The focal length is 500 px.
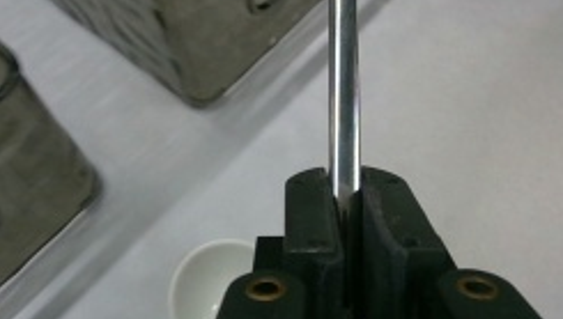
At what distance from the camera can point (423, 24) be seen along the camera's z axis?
0.772ft

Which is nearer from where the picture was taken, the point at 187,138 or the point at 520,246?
the point at 520,246

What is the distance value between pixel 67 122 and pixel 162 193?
0.055m

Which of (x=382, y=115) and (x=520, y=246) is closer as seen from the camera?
(x=520, y=246)

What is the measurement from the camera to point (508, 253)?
0.186 m

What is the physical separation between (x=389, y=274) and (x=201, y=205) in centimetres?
13.1

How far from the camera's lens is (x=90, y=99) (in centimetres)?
22.1

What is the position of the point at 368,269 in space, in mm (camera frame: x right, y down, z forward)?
(15, 20, 87)

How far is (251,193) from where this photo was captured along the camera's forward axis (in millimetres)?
200

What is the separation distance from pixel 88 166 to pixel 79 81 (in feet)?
0.177

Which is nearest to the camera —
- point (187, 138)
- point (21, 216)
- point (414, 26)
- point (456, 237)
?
point (21, 216)

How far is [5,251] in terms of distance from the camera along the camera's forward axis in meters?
0.172

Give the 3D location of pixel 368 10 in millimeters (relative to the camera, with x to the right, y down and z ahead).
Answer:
(42, -71, 240)

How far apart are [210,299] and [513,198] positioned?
0.125 meters

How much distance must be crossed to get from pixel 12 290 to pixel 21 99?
3.28 inches

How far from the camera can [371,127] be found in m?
0.212

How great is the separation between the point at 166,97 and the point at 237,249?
0.268 ft

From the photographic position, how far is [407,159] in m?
0.204

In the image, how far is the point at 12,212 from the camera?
6.44 inches

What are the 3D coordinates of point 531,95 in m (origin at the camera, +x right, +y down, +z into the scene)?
(0.111, -0.028, 0.217)

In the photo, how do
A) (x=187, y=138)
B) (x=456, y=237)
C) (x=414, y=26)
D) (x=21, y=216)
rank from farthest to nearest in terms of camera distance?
(x=414, y=26) > (x=187, y=138) > (x=456, y=237) > (x=21, y=216)

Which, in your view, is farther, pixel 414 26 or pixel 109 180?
pixel 414 26

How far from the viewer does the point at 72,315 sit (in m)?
0.180
